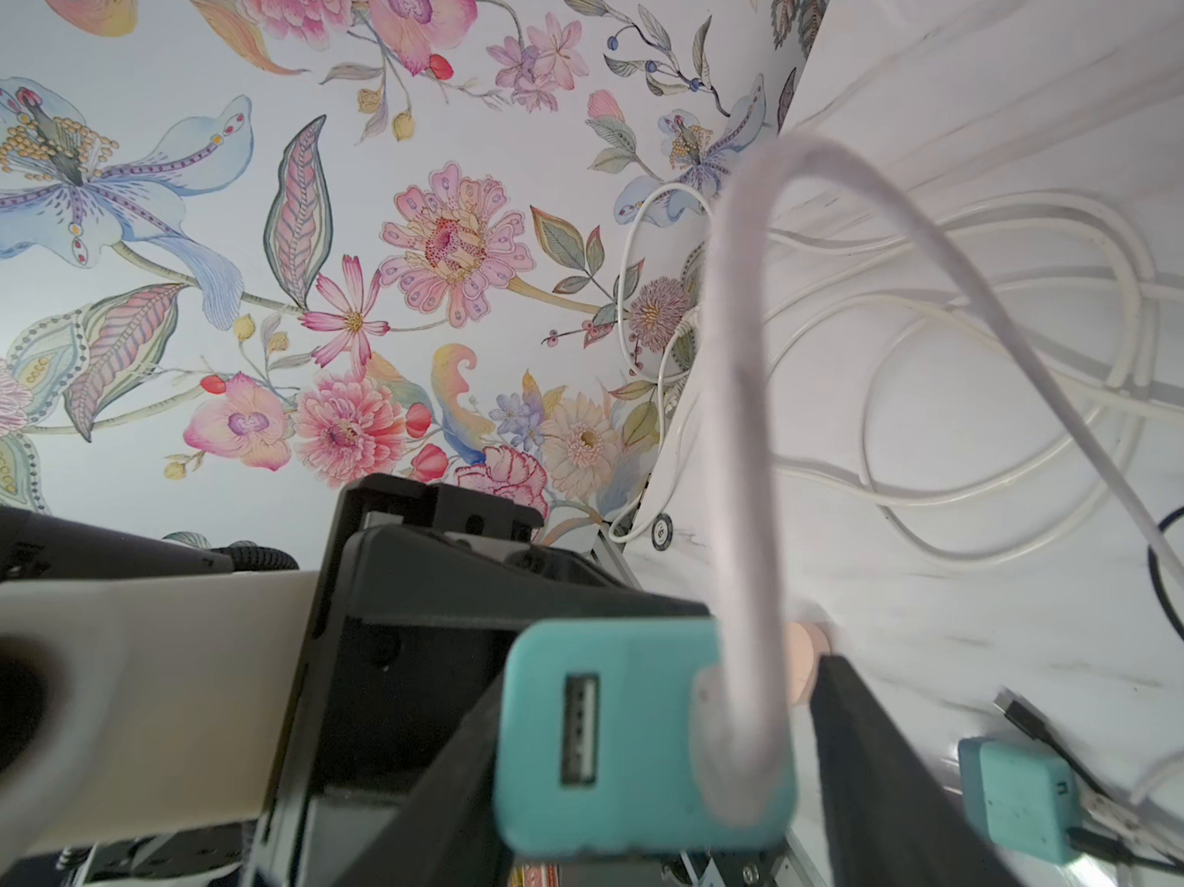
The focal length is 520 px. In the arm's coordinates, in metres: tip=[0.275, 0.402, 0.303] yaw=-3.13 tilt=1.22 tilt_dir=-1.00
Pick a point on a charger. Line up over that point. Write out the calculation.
Charger: pixel (619, 746)
Spot straight below the gripper: (1175, 693)
Offset right in the image ≈ 0.017 m, ignoring height (the point only appears left of the landing spot because of the viewpoint)
Offset up in the image ≈ -0.005 m
Image right, in the arm's axes = (cos(yaw), sin(yaw)) = (cos(-3.13), sin(-3.13)) = (-1.000, -0.012)
Image up, in the arm's axes = (-sin(yaw), cos(yaw)) = (0.012, -1.000)
Move = offset right * image right + offset up * image up = 0.017 * (-1.000, -0.012) + (-0.005) * (0.012, -1.000) = (-0.017, 0.005) m
Target = tip + move = (0.275, 0.402) + (-0.017, 0.005) = (0.258, 0.407) m
Length of the move = sqrt((-0.017)^2 + 0.005^2) = 0.018 m
Lined up before the move (within 0.02 m)? 0.018 < 0.02, so yes
